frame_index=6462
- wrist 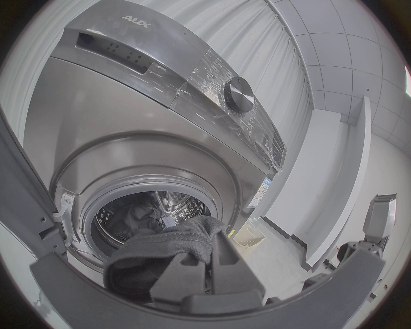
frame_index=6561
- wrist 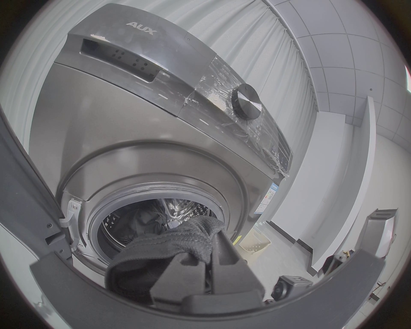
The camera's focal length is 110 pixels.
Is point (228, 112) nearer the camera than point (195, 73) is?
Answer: no
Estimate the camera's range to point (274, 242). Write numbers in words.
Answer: one hundred thirty-five centimetres
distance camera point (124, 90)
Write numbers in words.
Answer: ten centimetres
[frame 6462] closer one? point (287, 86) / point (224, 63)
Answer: point (224, 63)
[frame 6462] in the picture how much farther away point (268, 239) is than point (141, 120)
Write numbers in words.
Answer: one hundred twenty-seven centimetres
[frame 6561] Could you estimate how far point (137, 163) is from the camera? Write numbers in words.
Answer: fourteen centimetres
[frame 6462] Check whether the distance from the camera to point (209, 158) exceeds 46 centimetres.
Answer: no
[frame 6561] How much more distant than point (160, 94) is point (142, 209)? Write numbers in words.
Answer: thirty-one centimetres
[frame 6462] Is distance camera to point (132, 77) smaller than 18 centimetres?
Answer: yes
